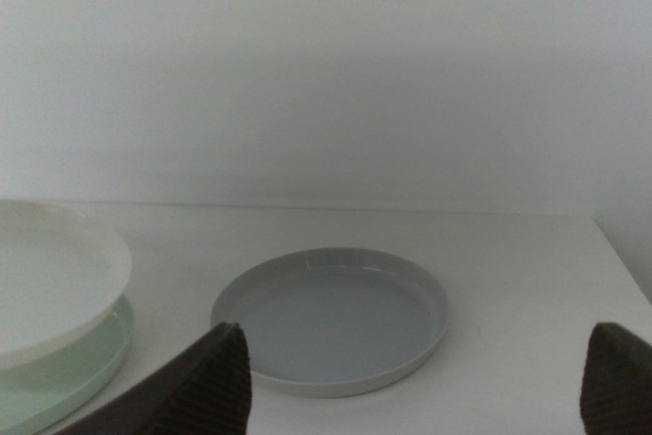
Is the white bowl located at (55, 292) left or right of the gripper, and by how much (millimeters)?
Left: 281 millimeters
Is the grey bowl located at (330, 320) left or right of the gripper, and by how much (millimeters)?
Left: 53 millimeters
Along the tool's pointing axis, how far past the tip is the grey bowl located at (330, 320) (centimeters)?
Approximately 29.1 centimeters
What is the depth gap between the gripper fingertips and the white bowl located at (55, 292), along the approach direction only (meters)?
Approximately 0.303 meters
